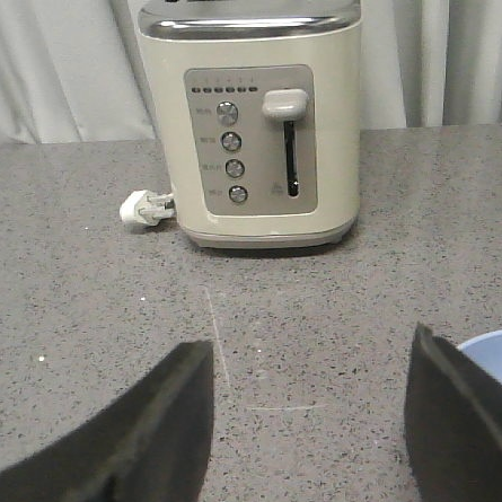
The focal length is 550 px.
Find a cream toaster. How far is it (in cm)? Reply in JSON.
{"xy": [254, 78], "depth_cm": 35.1}
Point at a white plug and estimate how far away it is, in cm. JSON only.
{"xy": [146, 208], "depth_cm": 47.0}
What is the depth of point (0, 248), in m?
0.471
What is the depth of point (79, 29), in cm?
58.2
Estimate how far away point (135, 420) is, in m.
0.082
